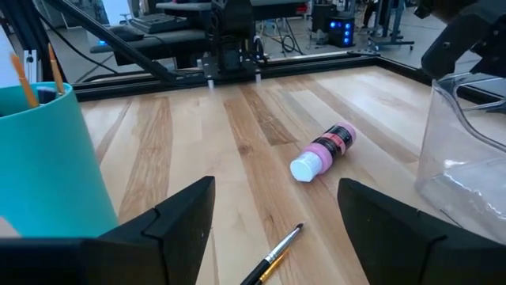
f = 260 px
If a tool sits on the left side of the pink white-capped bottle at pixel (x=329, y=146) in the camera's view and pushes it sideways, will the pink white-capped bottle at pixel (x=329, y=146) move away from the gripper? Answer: yes
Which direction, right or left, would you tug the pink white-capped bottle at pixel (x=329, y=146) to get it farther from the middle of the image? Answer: right
